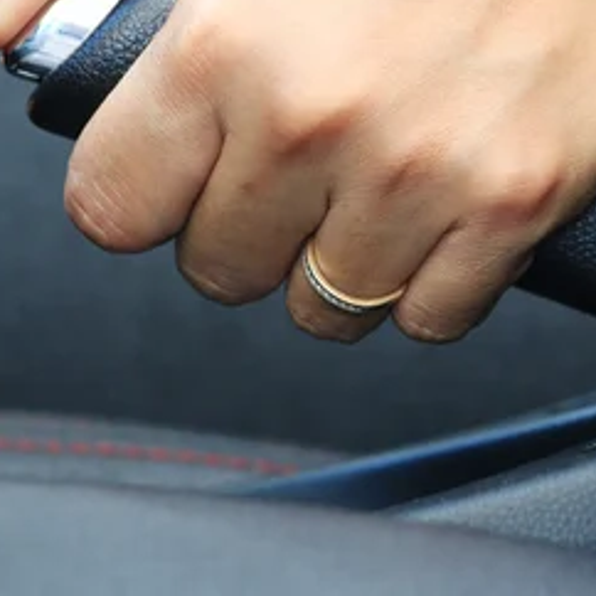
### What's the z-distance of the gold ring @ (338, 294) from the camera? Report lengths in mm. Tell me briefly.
Approximately 631 mm.

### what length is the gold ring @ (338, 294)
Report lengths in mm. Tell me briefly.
About 19 mm, I think.

